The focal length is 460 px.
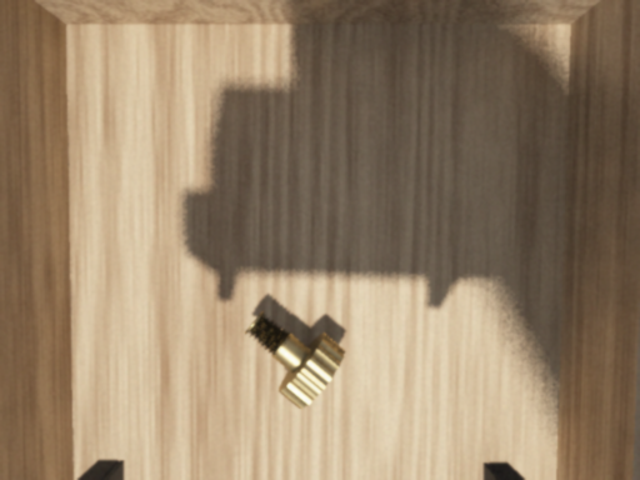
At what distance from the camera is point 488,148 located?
19.1cm

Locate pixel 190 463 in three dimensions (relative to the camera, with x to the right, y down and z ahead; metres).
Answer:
(-0.056, 0.097, 0.200)

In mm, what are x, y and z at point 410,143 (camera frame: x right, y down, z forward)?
(38, -41, 192)

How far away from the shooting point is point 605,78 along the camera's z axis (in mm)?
164

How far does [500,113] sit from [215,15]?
12.3 centimetres

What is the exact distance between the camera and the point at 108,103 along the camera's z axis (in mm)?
193

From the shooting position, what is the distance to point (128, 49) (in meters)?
0.192

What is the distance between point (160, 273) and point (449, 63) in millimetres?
150

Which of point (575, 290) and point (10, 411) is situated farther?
point (575, 290)

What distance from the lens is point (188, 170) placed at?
0.636 feet

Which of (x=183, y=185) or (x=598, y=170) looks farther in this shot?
(x=183, y=185)

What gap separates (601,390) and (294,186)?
13.9 cm

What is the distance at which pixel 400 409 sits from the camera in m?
0.197

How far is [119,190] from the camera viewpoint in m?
0.195

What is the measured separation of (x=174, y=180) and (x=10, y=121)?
6.0cm

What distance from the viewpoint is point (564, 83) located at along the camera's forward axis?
19.0 cm
